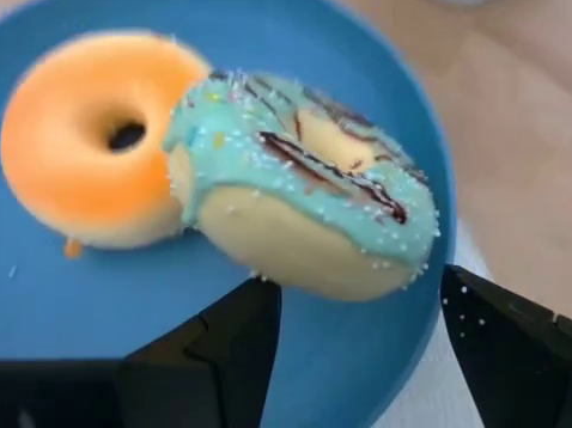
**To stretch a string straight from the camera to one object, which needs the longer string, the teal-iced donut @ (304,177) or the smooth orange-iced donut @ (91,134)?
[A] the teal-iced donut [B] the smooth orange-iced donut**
[B]

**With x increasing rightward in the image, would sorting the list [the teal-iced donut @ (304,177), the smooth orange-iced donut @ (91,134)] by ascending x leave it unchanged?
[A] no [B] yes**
[A]

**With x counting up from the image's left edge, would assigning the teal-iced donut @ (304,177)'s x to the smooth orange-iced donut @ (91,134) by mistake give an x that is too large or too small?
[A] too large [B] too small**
[A]

